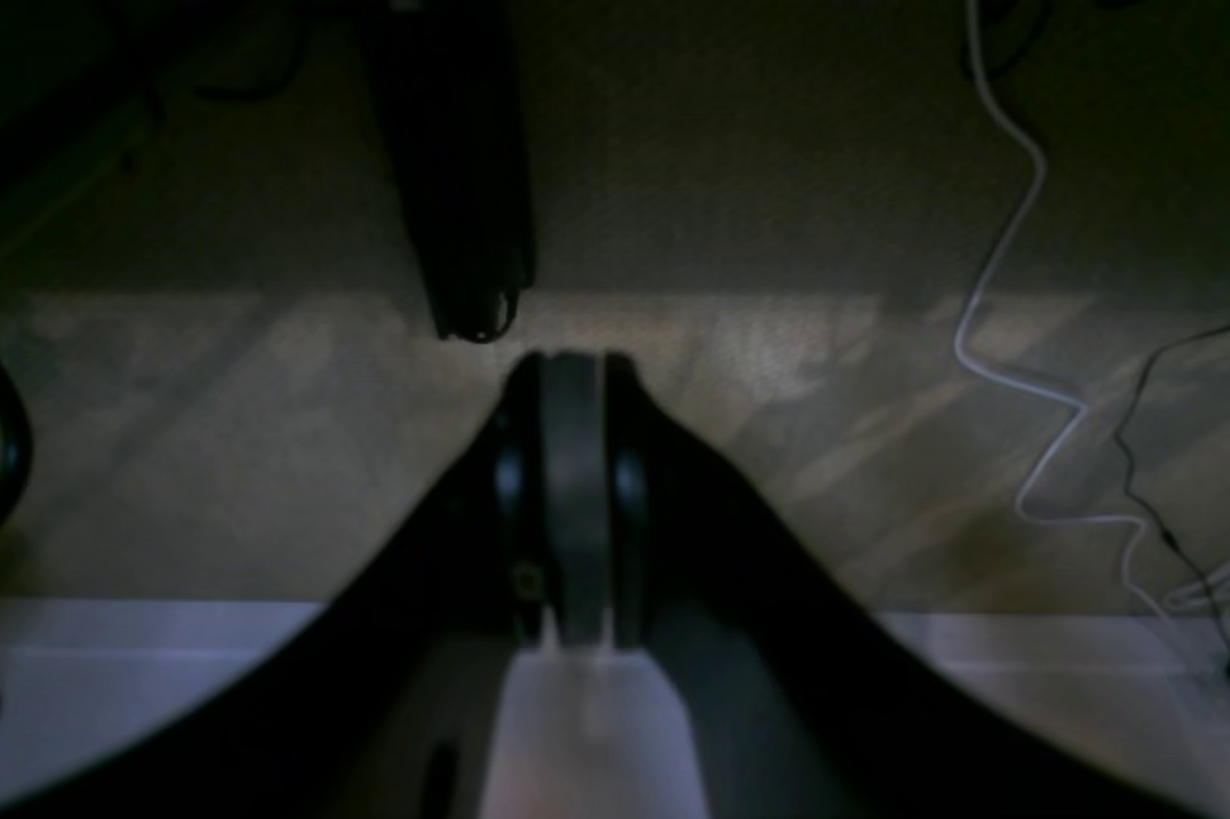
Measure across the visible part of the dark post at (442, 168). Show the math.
Real span ~ 10.9 cm
Edges: (396, 179), (524, 150)
Span in pixels = sqrt((524 - 396)**2 + (179 - 150)**2) = 131 px
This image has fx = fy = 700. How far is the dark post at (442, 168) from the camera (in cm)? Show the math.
Depth = focal length * real span / span in pixels = 700 * 10.9 / 131 = 58.2 cm
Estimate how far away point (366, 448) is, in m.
0.880
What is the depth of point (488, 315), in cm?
68.5
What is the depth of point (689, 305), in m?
0.711
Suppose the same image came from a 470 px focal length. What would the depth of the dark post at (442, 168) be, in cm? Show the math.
Depth = focal length * real span / span in pixels = 470 * 10.9 / 131 = 39.1 cm
